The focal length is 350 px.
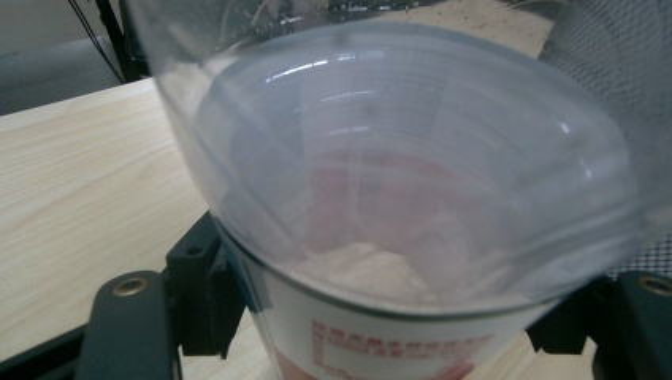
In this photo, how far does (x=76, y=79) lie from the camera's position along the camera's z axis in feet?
4.307

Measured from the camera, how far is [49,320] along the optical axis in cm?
15.7

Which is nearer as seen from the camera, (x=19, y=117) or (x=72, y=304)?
(x=72, y=304)

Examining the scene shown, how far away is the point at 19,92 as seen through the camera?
123.3cm

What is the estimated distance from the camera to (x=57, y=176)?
0.214 m

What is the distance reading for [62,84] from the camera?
1287 mm

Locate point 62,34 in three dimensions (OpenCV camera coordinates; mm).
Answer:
(-888, -507, 1107)

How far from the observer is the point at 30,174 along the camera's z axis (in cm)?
21.2

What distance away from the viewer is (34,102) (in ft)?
3.953

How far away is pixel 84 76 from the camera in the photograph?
133.3 centimetres

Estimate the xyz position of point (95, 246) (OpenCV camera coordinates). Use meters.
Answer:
(-0.130, 0.030, 0.185)

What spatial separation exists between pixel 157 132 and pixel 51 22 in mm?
1224

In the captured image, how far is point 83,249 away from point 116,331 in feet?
0.544

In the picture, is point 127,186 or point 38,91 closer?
point 127,186

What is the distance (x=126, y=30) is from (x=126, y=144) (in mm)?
805

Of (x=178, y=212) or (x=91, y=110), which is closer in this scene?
(x=178, y=212)

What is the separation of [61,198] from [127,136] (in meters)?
0.061

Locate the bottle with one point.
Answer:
(397,197)
